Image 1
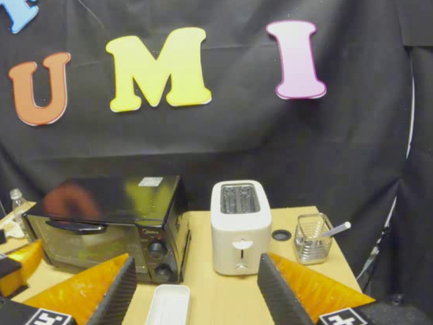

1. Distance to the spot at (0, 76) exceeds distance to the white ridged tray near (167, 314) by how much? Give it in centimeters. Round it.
Approximately 36 cm
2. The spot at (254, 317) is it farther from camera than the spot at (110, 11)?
No
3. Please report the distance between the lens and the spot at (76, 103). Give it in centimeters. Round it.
Approximately 81 cm
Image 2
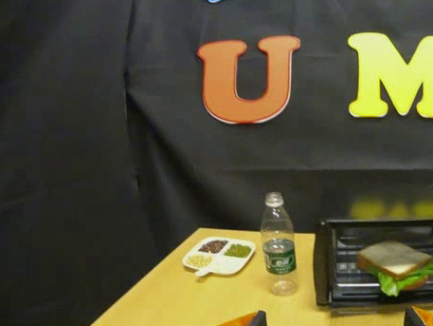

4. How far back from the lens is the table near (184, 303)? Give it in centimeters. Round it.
Approximately 53 cm
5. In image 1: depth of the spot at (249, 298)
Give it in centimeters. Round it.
Approximately 45 cm
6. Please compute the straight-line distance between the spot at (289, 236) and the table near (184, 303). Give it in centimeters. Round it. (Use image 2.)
Approximately 26 cm
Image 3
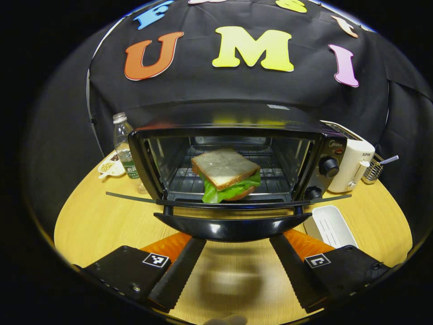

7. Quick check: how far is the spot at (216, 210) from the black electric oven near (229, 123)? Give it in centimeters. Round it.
Approximately 19 cm
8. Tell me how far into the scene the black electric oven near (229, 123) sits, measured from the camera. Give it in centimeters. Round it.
Approximately 17 cm
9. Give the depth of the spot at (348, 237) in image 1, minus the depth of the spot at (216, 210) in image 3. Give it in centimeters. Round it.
68 cm
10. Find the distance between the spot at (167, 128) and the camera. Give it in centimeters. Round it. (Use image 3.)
Approximately 17 cm
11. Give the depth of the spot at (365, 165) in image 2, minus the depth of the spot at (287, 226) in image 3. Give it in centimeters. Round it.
66 cm
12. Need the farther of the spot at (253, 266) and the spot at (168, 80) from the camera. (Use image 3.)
The spot at (168, 80)
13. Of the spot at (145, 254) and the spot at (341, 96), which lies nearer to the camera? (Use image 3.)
The spot at (145, 254)
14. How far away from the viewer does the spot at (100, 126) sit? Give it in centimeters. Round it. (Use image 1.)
Approximately 84 cm
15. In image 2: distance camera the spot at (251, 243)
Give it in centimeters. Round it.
Approximately 73 cm
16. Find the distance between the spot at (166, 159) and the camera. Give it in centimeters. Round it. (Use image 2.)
Approximately 99 cm
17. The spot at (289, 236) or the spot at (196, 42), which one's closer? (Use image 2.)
The spot at (289, 236)
